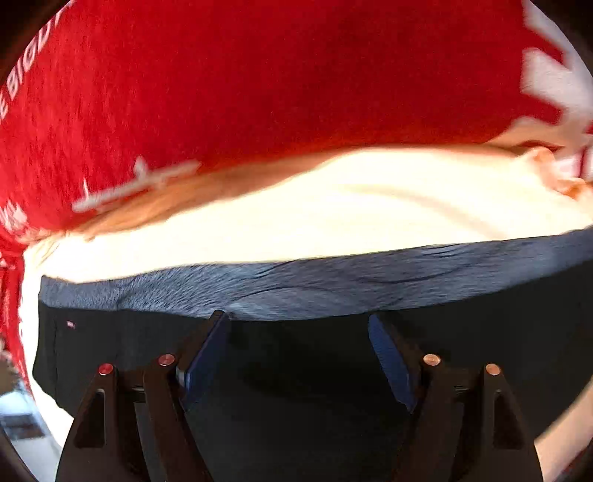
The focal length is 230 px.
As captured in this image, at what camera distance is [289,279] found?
12.7 centimetres

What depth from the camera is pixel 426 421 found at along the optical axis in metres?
0.041

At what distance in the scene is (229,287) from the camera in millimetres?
132

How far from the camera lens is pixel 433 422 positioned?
0.134 feet

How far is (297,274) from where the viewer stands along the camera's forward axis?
0.415ft

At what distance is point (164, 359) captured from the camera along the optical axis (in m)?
0.069

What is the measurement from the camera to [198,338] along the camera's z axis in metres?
0.084

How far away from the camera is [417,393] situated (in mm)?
56
